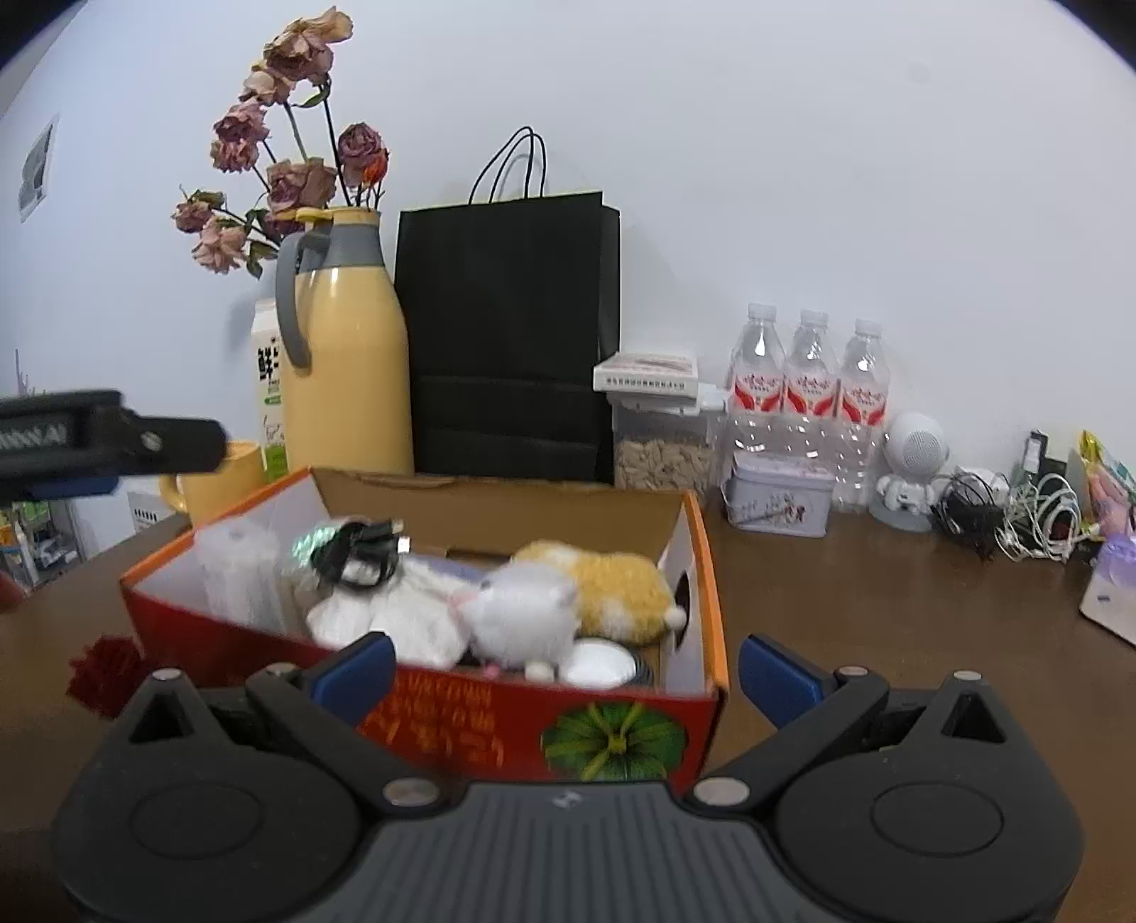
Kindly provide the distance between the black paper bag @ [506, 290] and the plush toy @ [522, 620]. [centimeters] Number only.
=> 40
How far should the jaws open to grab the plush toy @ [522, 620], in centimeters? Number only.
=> 6
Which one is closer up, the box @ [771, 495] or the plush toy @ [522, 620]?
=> plush toy
